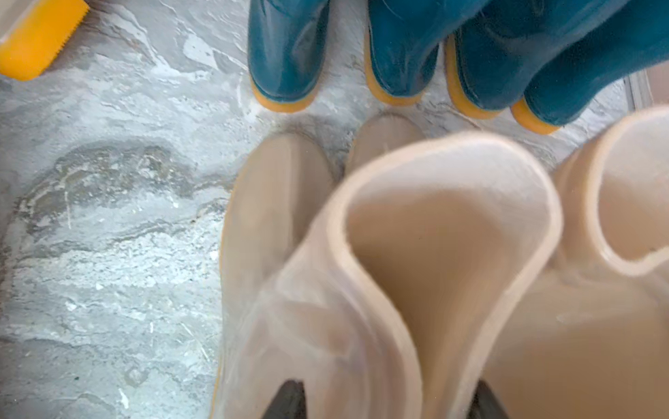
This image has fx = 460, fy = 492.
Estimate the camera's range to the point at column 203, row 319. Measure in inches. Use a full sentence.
Seen from the camera, the point at column 203, row 319 lies at a depth of 13.8 inches.
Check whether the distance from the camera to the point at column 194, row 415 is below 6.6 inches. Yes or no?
no
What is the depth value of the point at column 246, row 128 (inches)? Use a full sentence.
The point at column 246, row 128 sits 15.2 inches from the camera.
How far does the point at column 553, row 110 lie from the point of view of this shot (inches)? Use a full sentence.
The scene depth at the point at column 553, row 110 is 14.0 inches.
